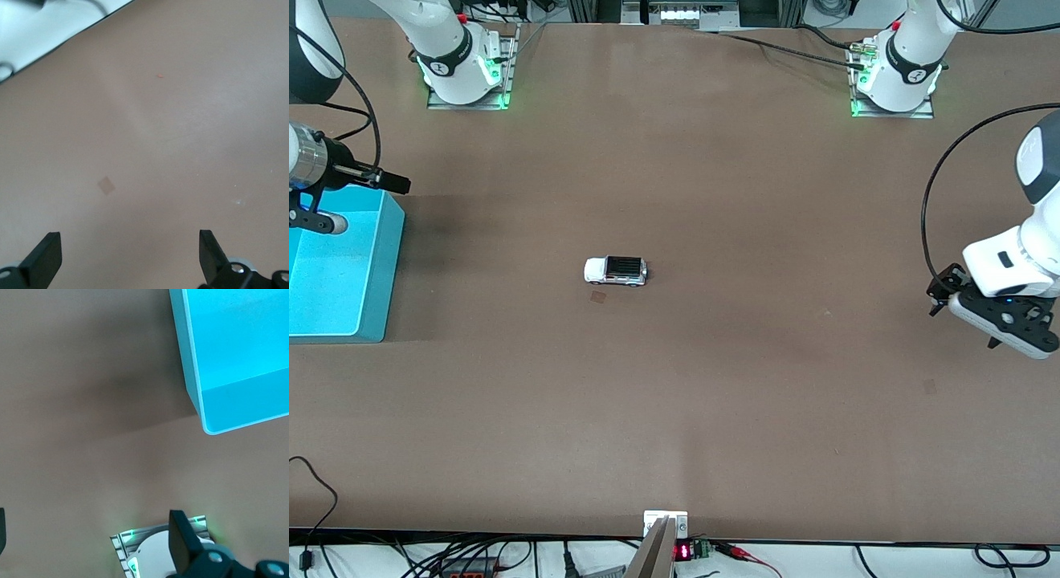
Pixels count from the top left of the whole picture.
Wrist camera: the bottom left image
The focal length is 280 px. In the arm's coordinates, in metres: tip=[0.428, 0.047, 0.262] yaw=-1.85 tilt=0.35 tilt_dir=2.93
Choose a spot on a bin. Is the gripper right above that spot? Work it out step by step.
Bin: pixel (192, 357)
Where the gripper would land: (93, 375)
Gap right in the picture ≈ 0.108 m
Gap up in the picture ≈ 0.050 m
Picture right, in the arm's axes = (cos(yaw), sin(yaw)) = (cos(-1.85), sin(-1.85)) = (-0.276, -0.961)
Picture up, in the arm's axes = (-sin(yaw), cos(yaw)) = (0.961, -0.276)
Move = gap right × picture right + gap up × picture up = 0.108 × (-0.276, -0.961) + 0.050 × (0.961, -0.276) = (0.018, -0.118) m
New position = tip + move = (0.428, 0.047) + (0.018, -0.118) = (0.446, -0.071) m
Distance to move = √(0.018² + (-0.118)²) = 0.119 m
Lined up (within 0.02 m)? 0.119 ≥ 0.02, so no
